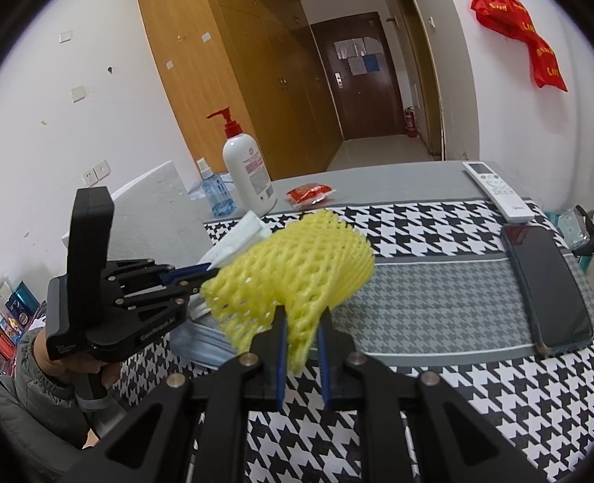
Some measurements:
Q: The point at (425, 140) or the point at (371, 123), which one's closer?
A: The point at (425, 140) sits closer.
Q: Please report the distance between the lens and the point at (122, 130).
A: Its depth is about 106 centimeters.
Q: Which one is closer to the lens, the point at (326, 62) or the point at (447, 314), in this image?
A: The point at (447, 314) is in front.
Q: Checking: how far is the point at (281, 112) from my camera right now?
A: The camera is 171 centimeters from the point at (281, 112).
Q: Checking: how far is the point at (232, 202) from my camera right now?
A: It's about 49 centimeters away.
